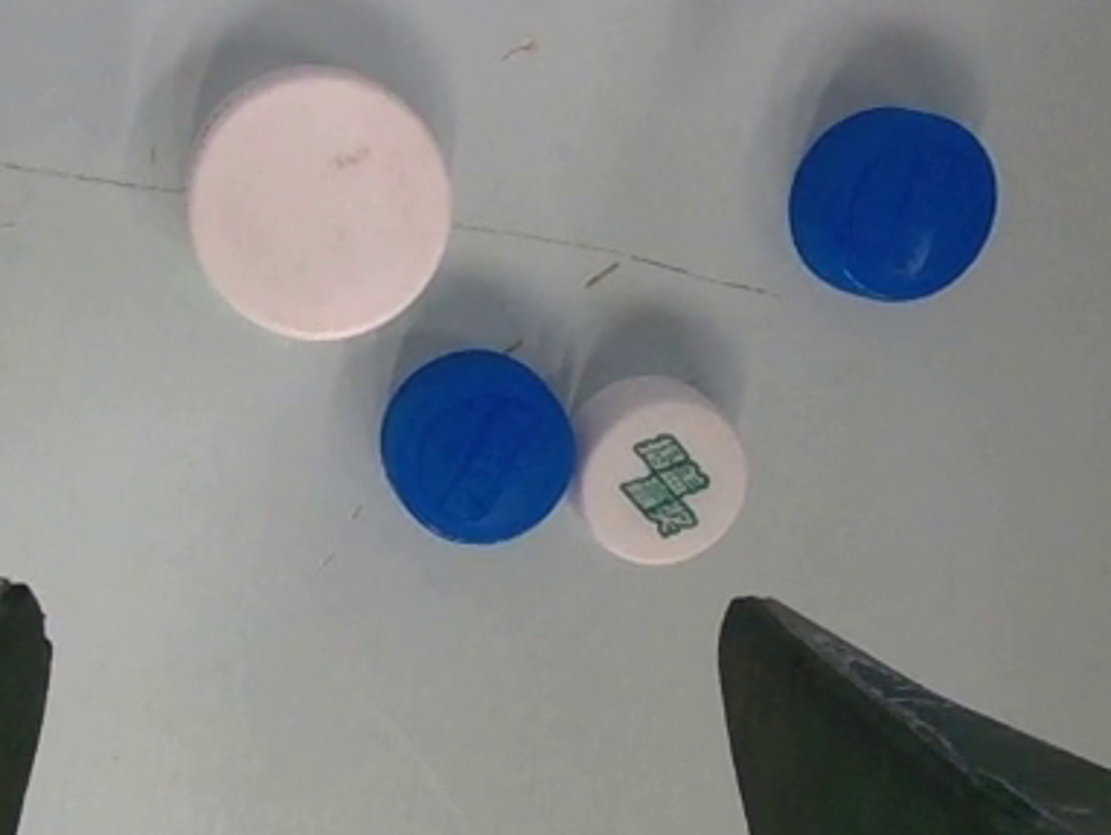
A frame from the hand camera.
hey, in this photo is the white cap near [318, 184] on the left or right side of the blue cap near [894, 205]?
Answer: left
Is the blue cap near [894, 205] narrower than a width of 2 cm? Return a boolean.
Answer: false
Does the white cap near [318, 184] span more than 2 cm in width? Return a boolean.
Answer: true
